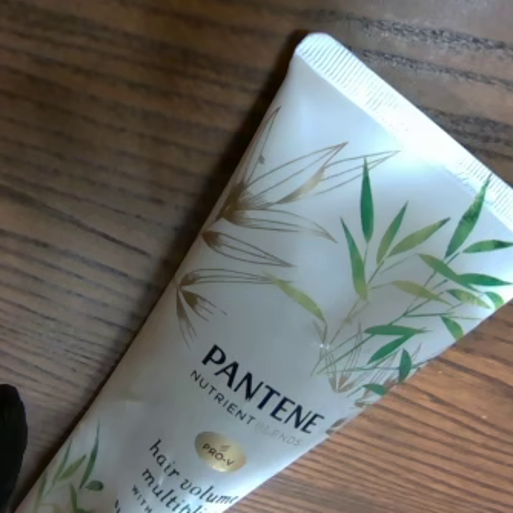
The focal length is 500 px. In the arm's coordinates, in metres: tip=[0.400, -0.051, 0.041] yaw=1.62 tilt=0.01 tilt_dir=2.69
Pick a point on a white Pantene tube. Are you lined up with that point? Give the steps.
White Pantene tube: at (370, 243)
Where the gripper would land: (270, 364)
Gap right in the picture ≈ 0.021 m
Gap up in the picture ≈ 0.024 m
Picture right, in the arm's axes = (cos(yaw), sin(yaw)) = (cos(1.62), sin(1.62)) = (-0.049, 0.999)
Picture up, in the arm's axes = (-sin(yaw), cos(yaw)) = (-0.999, -0.049)
Move = gap right × picture right + gap up × picture up = 0.021 × (-0.049, 0.999) + 0.024 × (-0.999, -0.049) = (-0.025, 0.020) m
Goal = tip + move = (0.400, -0.051) + (-0.025, 0.020) = (0.375, -0.031) m
Distance to move = √((-0.025)² + 0.020²) = 0.032 m
Lined up (within 0.02 m)? 0.032 ≥ 0.02, so no
